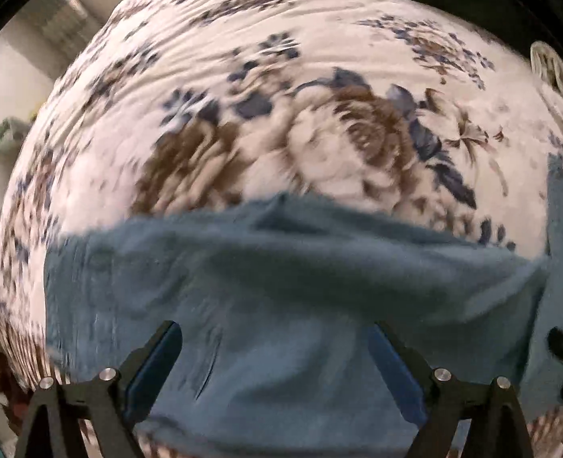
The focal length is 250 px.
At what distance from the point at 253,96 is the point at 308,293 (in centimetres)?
22.2

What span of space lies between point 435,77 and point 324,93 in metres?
0.161

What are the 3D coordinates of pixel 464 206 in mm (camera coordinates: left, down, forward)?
(-172, -25, 183)

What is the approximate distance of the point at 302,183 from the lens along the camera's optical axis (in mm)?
212

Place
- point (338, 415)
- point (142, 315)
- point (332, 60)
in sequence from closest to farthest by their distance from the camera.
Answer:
point (338, 415)
point (142, 315)
point (332, 60)

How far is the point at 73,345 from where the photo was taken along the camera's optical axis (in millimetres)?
186

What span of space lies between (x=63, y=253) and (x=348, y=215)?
0.335 meters

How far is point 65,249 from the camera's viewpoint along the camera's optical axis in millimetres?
220

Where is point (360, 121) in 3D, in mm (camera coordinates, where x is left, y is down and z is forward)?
(-79, -109, 222)

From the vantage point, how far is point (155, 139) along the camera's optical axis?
26.0cm

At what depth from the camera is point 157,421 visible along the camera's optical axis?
152mm

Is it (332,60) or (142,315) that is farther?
(332,60)

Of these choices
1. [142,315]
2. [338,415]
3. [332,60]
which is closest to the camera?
[338,415]

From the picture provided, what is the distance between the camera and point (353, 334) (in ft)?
0.539

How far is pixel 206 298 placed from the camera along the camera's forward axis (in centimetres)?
18.5

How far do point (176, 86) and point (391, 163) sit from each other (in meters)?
0.298

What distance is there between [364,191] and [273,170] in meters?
0.084

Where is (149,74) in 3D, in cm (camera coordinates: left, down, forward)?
(21.7, -26.9, 31.1)

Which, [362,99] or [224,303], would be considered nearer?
[224,303]

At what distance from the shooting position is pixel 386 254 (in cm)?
16.5

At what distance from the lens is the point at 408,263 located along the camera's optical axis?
161 millimetres

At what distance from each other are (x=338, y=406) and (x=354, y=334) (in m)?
0.059
